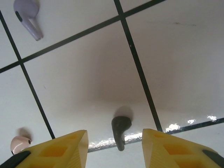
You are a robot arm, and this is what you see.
### Is the black earbud near (x=120, y=132) more distant from the camera than 90 mm?
yes

### What's the depth to the pale pink earbud near (x=18, y=144) in mm? Roughly is fine. Number only.
133

### The black earbud near (x=120, y=132) is how far from the lilac earbud near (x=29, y=15) in mm? Roughly is fine. Number only.
123

